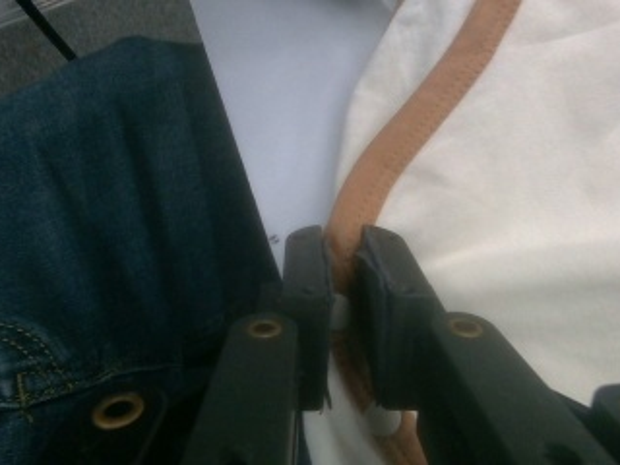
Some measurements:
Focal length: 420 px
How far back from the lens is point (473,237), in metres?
around 0.115 m
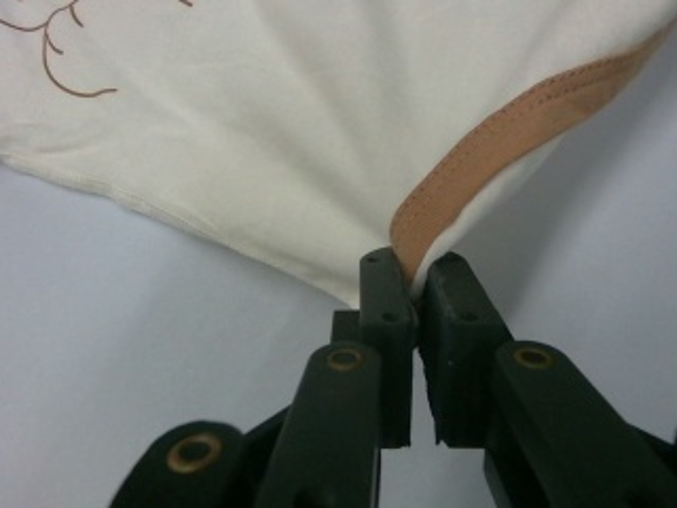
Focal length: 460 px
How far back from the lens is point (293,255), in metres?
around 0.141 m
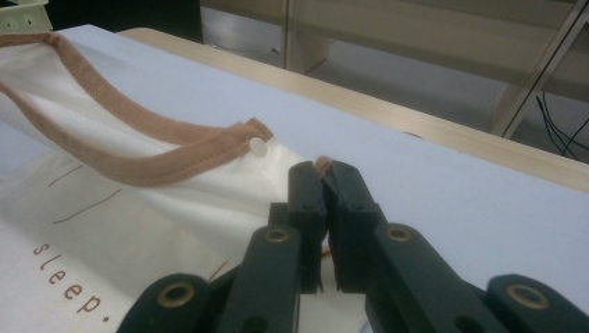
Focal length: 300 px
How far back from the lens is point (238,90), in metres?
around 0.362 m
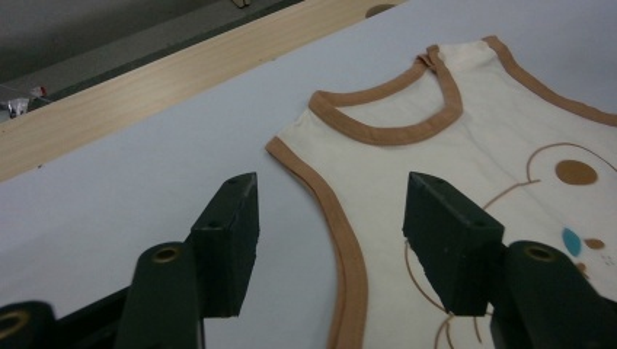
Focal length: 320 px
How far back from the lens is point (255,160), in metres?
around 0.225 m
